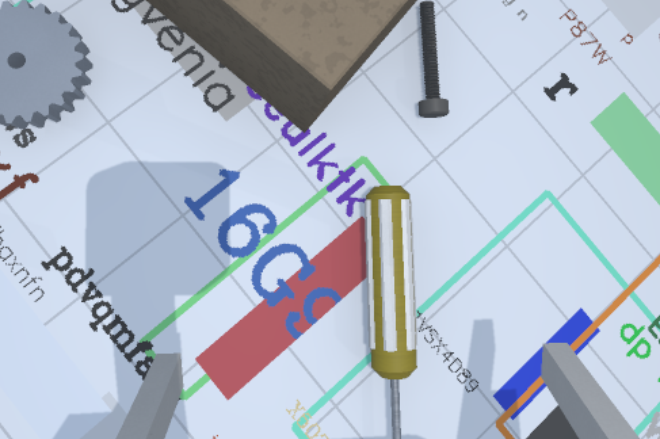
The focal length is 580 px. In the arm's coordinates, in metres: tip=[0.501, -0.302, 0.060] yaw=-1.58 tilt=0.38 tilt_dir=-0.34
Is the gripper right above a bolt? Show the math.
Bolt: pixel (430, 65)
Going straight down, the gripper lands at: (337, 333)
Gap right in the picture ≈ 0.038 m
Gap up in the picture ≈ 0.099 m
Picture right, in the arm's axes = (cos(yaw), sin(yaw)) = (cos(-1.58), sin(-1.58)) = (-0.009, -1.000)
Picture up, in the arm's axes = (-sin(yaw), cos(yaw)) = (1.000, -0.009)
Move = gap right × picture right + gap up × picture up = 0.038 × (-0.009, -1.000) + 0.099 × (1.000, -0.009) = (0.099, -0.039) m
New position = tip + move = (0.501, -0.302) + (0.099, -0.039) = (0.600, -0.341) m
Distance to move = √(0.099² + (-0.039)²) = 0.106 m
Lined up (within 0.02 m)? 0.106 ≥ 0.02, so no
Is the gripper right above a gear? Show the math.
Gear: pixel (3, 56)
Going straight down, the gripper lands at: (337, 333)
Gap right in the picture ≈ -0.114 m
Gap up in the picture ≈ 0.099 m
Picture right, in the arm's axes = (cos(yaw), sin(yaw)) = (cos(-1.58), sin(-1.58)) = (-0.009, -1.000)
Picture up, in the arm's axes = (-sin(yaw), cos(yaw)) = (1.000, -0.009)
Move = gap right × picture right + gap up × picture up = -0.114 × (-0.009, -1.000) + 0.099 × (1.000, -0.009) = (0.100, 0.113) m
New position = tip + move = (0.501, -0.302) + (0.100, 0.113) = (0.601, -0.189) m
Distance to move = √(0.100² + 0.113²) = 0.151 m
Lined up (within 0.02 m)? 0.151 ≥ 0.02, so no
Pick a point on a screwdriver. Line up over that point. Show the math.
Screwdriver: pixel (390, 291)
Going straight down, the gripper lands at: (337, 333)
Gap right in the picture ≈ 0.017 m
Gap up in the picture ≈ 0.016 m
Picture right, in the arm's axes = (cos(yaw), sin(yaw)) = (cos(-1.58), sin(-1.58)) = (-0.009, -1.000)
Picture up, in the arm's axes = (-sin(yaw), cos(yaw)) = (1.000, -0.009)
Move = gap right × picture right + gap up × picture up = 0.017 × (-0.009, -1.000) + 0.016 × (1.000, -0.009) = (0.016, -0.017) m
New position = tip + move = (0.501, -0.302) + (0.016, -0.017) = (0.517, -0.319) m
Distance to move = √(0.016² + (-0.017)²) = 0.023 m
Lined up to begin with (within 0.02 m)? 0.023 ≥ 0.02, so no
